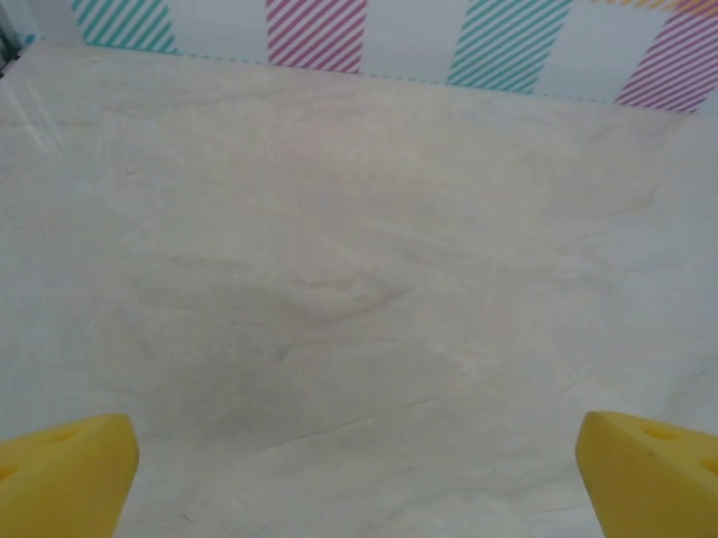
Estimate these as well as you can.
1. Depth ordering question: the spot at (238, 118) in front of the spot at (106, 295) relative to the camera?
no
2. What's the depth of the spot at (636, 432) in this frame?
Maybe 7.8 cm.
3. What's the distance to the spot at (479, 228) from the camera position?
I'd say 31.4 cm.
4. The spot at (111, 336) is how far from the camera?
Maybe 23.8 cm.
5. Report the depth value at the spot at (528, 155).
36.8 cm or so.
